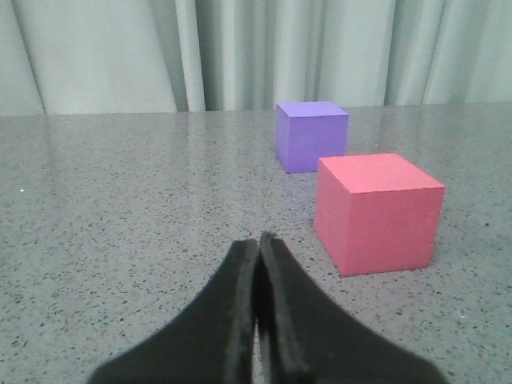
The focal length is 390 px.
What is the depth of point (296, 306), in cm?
7.8
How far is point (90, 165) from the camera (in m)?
0.422
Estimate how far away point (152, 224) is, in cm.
30.8
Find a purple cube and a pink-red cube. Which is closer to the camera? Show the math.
Purple cube: pixel (311, 134), depth ≈ 38.9 cm
Pink-red cube: pixel (378, 211), depth ≈ 23.5 cm
Compare the depths: 23.5 < 38.9
Closer to the camera: pink-red cube
